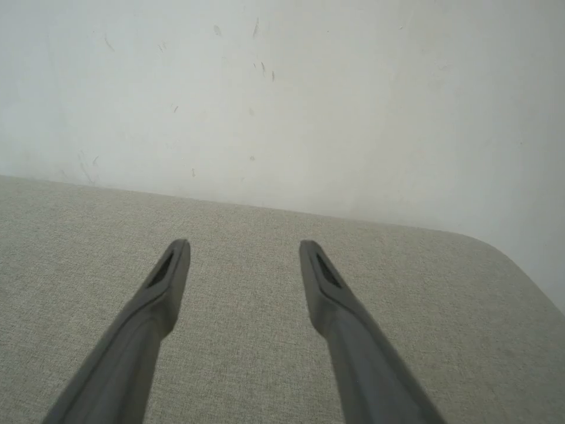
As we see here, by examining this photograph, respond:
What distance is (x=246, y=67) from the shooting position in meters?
0.502

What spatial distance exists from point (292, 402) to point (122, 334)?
197mm

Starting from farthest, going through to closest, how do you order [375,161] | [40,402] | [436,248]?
[375,161] > [436,248] > [40,402]

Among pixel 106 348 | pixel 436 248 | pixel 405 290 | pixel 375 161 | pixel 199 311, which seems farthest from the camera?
pixel 375 161

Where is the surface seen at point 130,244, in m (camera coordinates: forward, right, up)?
(0.350, -0.194, -0.040)

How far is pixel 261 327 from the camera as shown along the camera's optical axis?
0.884ft

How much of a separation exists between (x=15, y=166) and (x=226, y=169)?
0.534 metres

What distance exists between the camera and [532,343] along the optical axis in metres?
0.306

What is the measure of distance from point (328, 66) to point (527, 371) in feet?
1.532

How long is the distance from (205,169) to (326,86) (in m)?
0.276

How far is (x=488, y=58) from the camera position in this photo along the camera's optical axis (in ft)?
1.560

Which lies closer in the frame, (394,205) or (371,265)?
(371,265)

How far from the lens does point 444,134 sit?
53.2 centimetres

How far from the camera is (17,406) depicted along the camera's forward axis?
0.179m

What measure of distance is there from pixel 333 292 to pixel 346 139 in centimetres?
49.6

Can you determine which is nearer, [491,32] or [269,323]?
[269,323]

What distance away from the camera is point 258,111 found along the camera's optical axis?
0.535m

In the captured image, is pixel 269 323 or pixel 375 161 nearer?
pixel 269 323

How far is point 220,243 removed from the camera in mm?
375

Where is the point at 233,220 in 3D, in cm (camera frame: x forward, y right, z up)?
(43.5, -7.4, -1.2)

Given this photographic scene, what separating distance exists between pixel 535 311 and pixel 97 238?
53.8 centimetres

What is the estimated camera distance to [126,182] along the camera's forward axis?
629mm

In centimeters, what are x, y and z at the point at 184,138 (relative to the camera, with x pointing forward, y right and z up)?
(56.9, -19.5, 14.7)
